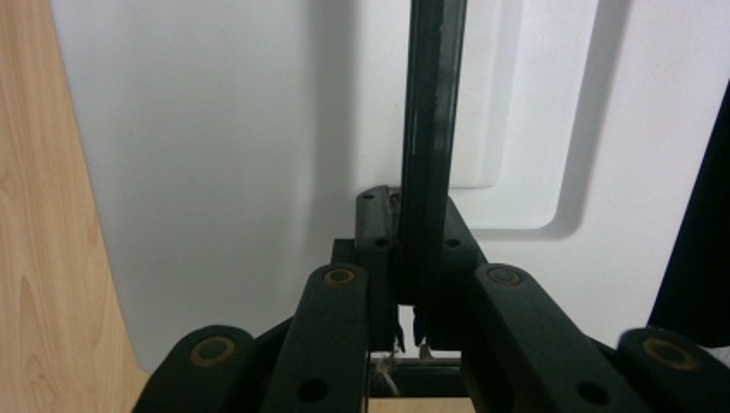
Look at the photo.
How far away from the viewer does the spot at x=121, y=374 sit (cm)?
32.3 cm.
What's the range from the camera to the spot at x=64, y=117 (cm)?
25.7 cm.
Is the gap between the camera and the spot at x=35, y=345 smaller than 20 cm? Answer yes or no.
No.
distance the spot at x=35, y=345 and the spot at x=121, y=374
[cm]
7.2 cm.
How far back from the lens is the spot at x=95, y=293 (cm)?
30.0 cm.
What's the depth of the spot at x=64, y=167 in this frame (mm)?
267 mm.
